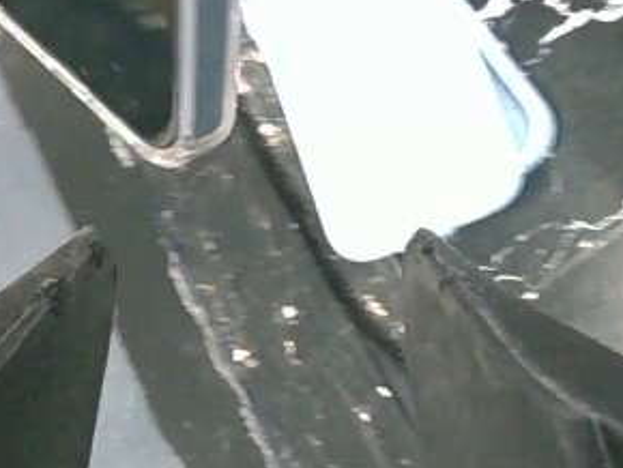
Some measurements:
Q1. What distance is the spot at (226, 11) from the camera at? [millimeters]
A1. 113

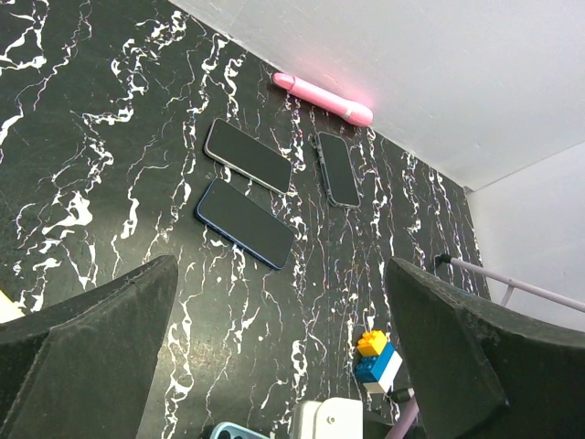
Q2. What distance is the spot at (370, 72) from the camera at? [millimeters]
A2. 698

